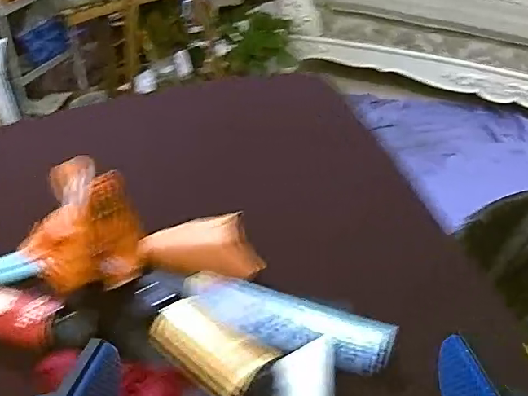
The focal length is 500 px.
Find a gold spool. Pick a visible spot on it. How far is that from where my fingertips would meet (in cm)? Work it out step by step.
Where the fingertips would meet: pixel (277, 347), depth ≈ 13.1 cm
Gold spool: pixel (214, 354), depth ≈ 17.9 cm
Ahead = object depth - fingertip depth = 17.9 - 13.1 = 4.8 cm
Right of the fingertips ≈ -2.3 cm
Down from the fingertips ≈ 1.6 cm
Distance = √(ahead² + right² + down²) = √(4.8² + (-2.3)² + 1.6²) = 5.6 cm
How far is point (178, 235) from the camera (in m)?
0.227
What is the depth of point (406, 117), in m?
1.576
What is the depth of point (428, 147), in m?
1.439
